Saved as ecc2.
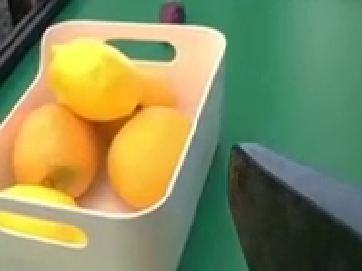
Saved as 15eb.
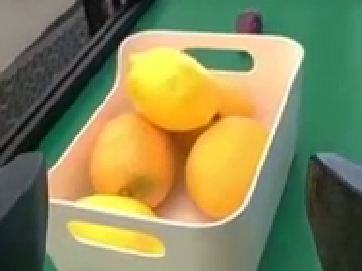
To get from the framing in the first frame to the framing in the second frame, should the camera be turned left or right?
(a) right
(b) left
b
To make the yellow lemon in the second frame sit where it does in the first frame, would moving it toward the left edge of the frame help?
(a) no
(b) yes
b
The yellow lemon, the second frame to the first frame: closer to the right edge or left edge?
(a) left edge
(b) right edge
a
